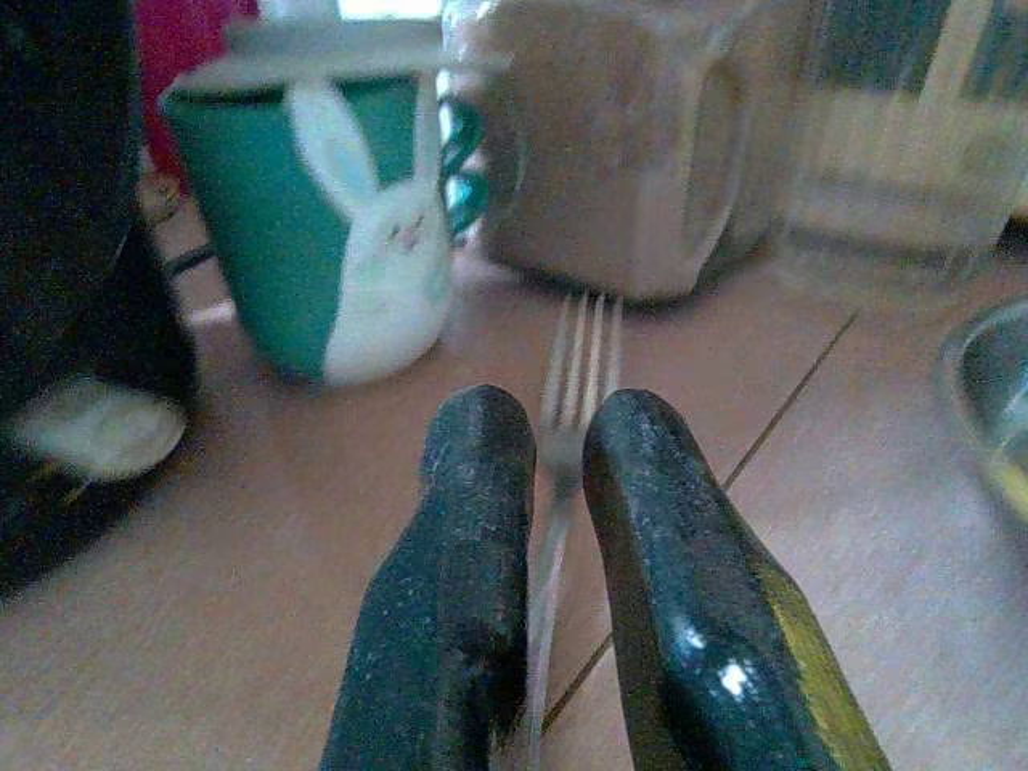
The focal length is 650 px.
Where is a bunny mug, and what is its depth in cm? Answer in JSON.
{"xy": [318, 164], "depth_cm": 16.8}
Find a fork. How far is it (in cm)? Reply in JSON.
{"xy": [566, 413], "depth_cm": 20.5}
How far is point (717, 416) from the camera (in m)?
0.20
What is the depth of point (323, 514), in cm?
17.5
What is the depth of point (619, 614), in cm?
7.2
